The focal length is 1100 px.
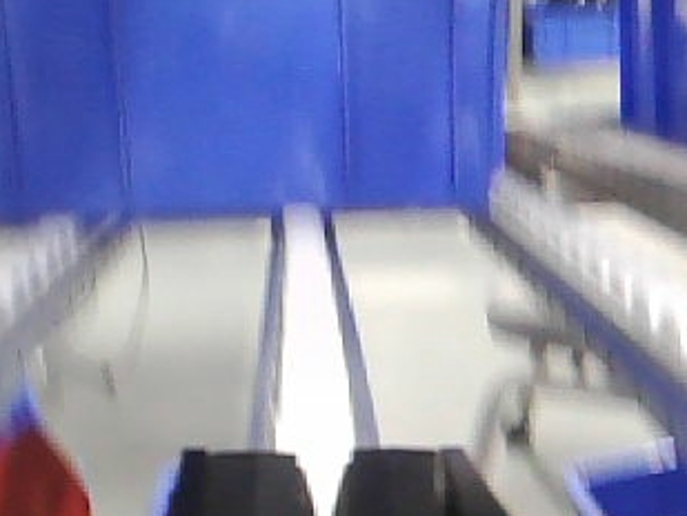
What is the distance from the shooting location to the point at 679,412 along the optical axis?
396mm

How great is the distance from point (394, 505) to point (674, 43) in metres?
0.822

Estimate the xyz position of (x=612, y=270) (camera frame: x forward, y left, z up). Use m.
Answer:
(0.526, -0.127, -0.006)

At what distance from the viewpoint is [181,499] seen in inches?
4.10

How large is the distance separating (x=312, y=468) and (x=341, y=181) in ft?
1.187

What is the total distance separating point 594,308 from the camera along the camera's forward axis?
0.503m

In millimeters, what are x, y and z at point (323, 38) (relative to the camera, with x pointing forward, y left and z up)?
(651, 12, 131)

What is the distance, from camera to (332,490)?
1.084 ft

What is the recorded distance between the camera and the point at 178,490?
106mm

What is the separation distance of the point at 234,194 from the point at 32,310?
187 millimetres

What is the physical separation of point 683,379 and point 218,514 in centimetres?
32.2

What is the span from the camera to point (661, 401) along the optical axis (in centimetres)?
41.4

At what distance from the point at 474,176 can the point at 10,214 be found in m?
0.290

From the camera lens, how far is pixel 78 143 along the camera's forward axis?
0.660 meters

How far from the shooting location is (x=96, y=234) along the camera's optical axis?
25.89 inches

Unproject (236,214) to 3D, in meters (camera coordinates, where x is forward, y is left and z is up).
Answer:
(0.682, 0.067, 0.027)

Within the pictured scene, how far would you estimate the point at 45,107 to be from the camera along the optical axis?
655 mm

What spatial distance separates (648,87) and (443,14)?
0.325 metres
